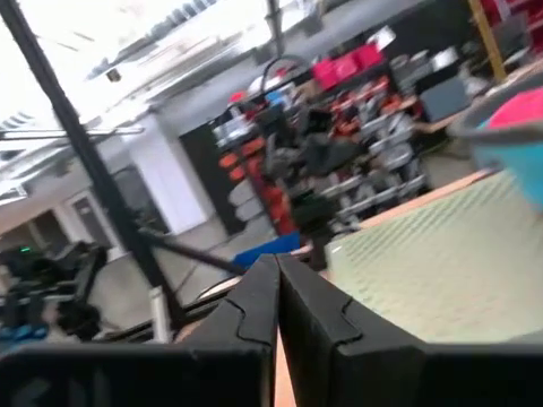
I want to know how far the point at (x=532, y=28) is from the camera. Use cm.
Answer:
approx. 405.3 centimeters
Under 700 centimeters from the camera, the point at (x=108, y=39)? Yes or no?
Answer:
yes
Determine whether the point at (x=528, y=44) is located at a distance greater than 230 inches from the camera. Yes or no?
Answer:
no
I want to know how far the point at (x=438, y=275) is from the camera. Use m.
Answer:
approx. 0.266 meters
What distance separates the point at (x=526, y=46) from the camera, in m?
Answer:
approx. 3.834 meters
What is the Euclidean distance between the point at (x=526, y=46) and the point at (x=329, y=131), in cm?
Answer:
approx. 425.5 centimeters
